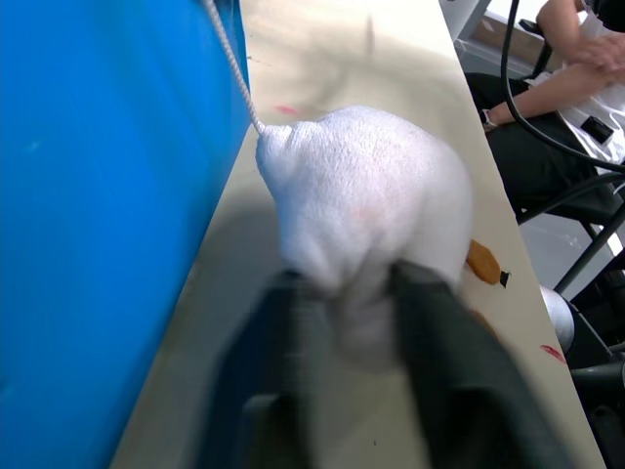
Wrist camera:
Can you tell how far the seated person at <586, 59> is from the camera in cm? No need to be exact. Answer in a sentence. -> From the lens, the seated person at <586, 59> is about 91 cm away.
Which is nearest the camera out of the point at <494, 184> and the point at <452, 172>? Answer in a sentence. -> Weighing the point at <494, 184> against the point at <452, 172> for camera distance, the nearer is the point at <452, 172>.
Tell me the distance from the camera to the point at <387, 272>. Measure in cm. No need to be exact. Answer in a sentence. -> The point at <387, 272> appears at a camera distance of 9 cm.
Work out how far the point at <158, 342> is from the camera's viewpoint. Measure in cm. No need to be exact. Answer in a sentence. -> In this image, the depth of the point at <158, 342> is roughly 10 cm.
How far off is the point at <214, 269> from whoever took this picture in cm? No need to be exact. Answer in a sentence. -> Looking through the camera, the point at <214, 269> is about 12 cm away.
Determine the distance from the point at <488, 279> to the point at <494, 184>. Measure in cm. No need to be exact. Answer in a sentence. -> The distance separating the point at <488, 279> and the point at <494, 184> is roughly 8 cm.
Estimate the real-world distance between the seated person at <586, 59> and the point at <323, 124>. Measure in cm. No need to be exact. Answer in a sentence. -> The actual distance between the seated person at <586, 59> and the point at <323, 124> is close to 111 cm.
